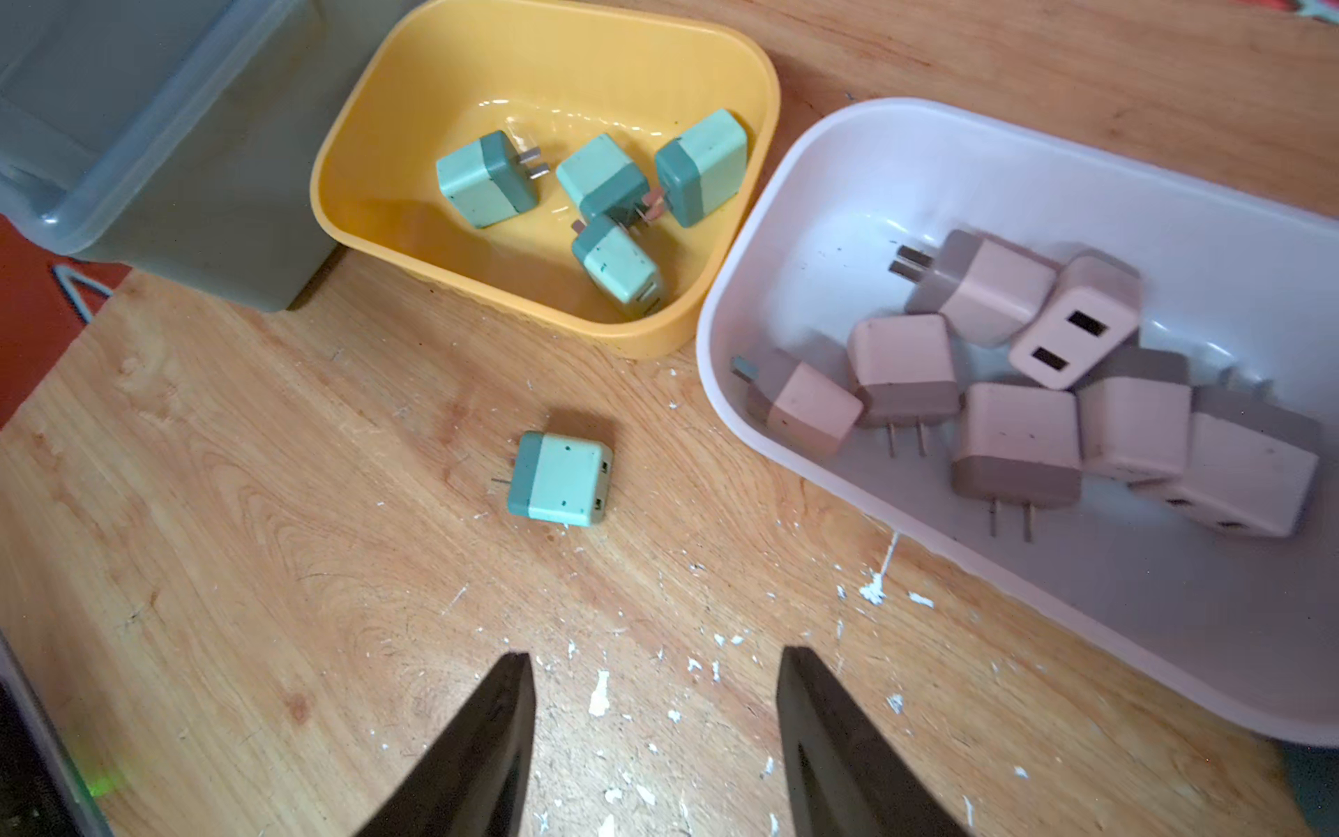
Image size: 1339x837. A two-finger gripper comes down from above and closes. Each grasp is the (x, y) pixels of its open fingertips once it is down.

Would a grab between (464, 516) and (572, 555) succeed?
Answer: No

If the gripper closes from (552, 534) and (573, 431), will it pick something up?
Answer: Yes

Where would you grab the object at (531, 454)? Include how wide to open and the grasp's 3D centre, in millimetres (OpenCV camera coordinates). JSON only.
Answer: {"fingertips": [[568, 414], [570, 555]], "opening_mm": 71, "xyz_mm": [-47, 38, 256]}

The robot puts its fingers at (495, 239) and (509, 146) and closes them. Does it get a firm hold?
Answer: Yes

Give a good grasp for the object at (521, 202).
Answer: [[451, 212], [563, 167]]

